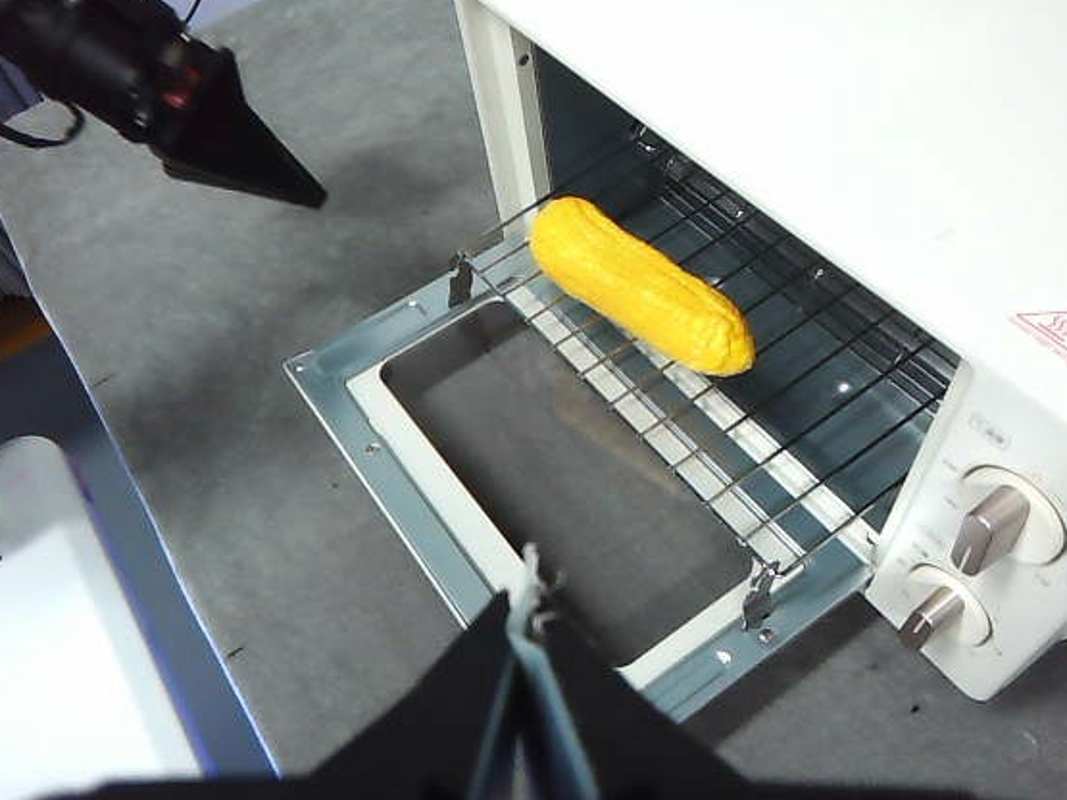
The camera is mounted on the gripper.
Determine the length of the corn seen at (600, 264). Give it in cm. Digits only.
12.9
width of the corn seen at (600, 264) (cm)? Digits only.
3.9
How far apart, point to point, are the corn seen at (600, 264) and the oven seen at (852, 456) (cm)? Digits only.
16.1
